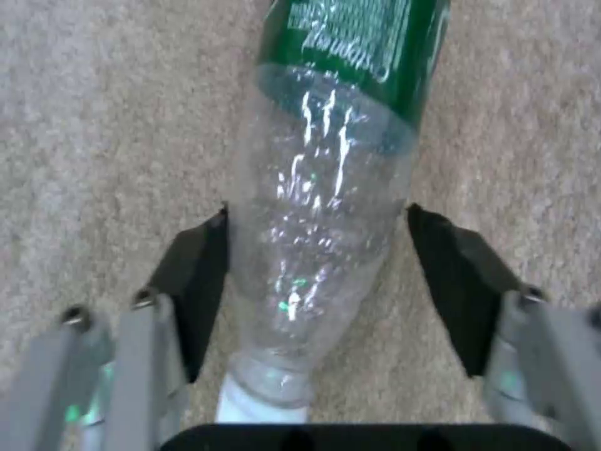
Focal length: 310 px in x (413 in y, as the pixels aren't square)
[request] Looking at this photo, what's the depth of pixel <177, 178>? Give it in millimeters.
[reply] 138
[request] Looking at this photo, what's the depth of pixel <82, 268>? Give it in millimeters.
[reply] 137
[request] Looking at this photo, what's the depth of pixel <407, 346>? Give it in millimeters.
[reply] 139
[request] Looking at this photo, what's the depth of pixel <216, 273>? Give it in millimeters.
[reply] 107
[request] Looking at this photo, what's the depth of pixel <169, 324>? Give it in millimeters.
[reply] 76
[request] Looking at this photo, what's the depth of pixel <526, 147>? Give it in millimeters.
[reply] 141
